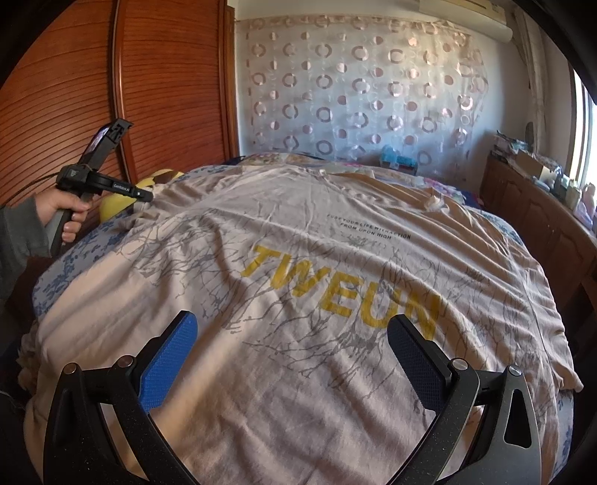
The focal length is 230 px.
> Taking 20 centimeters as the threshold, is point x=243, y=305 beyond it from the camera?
No
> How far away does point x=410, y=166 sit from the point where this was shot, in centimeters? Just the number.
163.0
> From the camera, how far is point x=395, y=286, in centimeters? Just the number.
18.2
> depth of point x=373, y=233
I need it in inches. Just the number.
9.8
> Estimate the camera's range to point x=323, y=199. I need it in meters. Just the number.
0.317
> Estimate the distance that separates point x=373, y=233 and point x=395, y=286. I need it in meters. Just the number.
0.082
